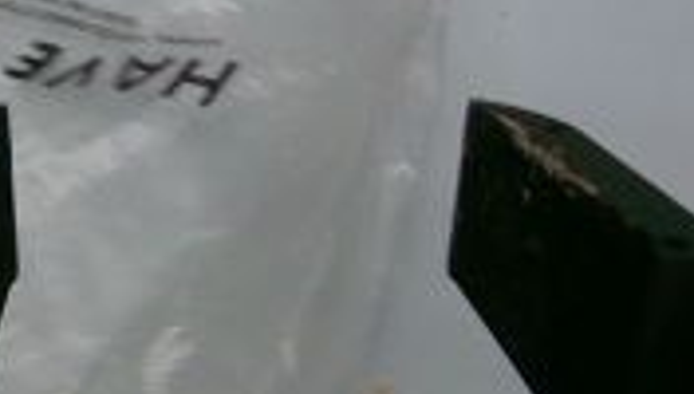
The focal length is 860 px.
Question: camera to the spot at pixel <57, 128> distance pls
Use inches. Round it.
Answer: 7in

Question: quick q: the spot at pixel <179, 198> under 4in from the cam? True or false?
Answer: false

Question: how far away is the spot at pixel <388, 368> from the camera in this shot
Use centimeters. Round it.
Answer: 18cm

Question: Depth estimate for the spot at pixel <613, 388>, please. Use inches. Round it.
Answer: 3in

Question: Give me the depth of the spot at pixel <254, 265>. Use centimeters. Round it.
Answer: 18cm

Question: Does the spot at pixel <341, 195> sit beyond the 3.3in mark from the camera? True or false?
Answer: true

